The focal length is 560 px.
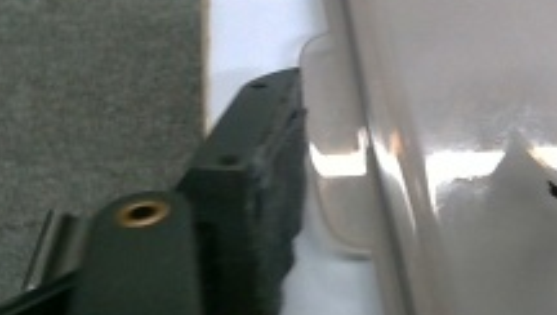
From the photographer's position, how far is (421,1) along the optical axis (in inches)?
4.76

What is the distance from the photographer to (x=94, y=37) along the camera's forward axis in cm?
91.4

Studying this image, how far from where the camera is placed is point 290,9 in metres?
0.127

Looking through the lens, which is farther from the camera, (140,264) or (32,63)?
(32,63)

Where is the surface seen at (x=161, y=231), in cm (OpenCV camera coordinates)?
(-1.3, 0.8, 6.9)

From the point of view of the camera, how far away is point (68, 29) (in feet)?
3.024

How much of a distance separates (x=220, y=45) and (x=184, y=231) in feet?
0.213

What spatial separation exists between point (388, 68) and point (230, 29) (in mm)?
36

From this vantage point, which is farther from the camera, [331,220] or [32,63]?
[32,63]

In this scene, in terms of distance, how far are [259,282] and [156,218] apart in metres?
0.017

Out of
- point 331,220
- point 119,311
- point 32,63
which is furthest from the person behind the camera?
point 32,63

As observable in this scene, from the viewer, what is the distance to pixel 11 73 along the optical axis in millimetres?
905

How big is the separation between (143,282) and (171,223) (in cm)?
1.1

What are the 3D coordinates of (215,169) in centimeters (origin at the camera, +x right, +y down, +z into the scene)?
(-0.8, 0.1, 7.4)

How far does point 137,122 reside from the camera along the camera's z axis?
86.4 centimetres

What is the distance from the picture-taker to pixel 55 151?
86.1 centimetres

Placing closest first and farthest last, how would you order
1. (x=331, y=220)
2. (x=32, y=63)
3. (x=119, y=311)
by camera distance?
(x=119, y=311)
(x=331, y=220)
(x=32, y=63)

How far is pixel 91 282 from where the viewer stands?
63mm

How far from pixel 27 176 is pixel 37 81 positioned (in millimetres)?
146

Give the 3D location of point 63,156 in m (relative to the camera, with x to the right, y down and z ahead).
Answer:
(-0.296, -0.005, 0.859)

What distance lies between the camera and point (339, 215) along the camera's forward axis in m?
0.106
